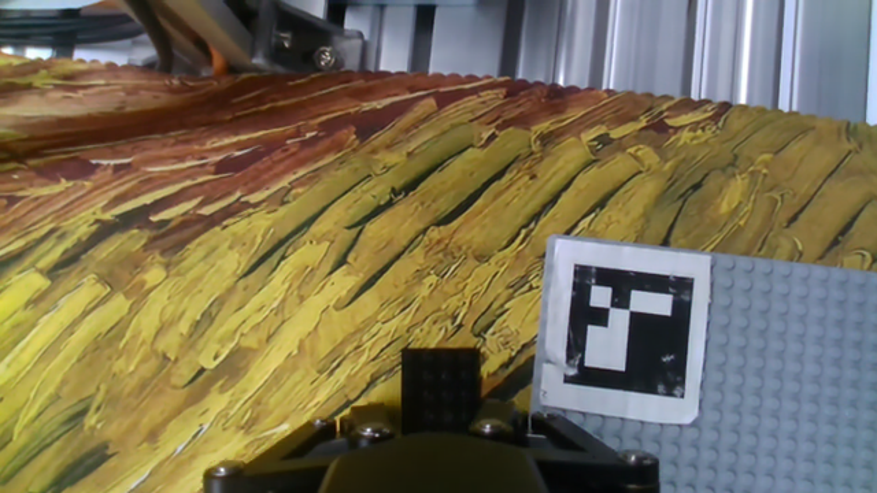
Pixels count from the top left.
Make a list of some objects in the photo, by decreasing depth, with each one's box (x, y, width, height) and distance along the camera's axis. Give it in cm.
1. black white marker tag: [540, 237, 170, 188]; 25.9 cm
2. gray studded baseplate: [532, 255, 345, 238]; 25.6 cm

